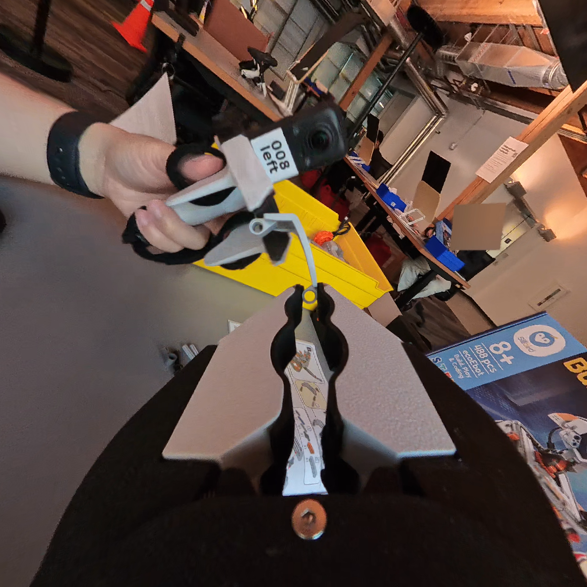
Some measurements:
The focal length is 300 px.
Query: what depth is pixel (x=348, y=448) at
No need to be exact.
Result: 0.07 metres.
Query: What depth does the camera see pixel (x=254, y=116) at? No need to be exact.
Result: 1.47 metres.
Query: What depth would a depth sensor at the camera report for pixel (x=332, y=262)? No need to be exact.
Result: 0.39 metres.
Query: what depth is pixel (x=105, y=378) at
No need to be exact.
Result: 0.22 metres.
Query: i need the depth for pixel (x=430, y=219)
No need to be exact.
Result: 2.36 metres.
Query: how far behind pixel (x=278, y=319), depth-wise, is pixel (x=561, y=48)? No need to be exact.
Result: 2.25 metres.
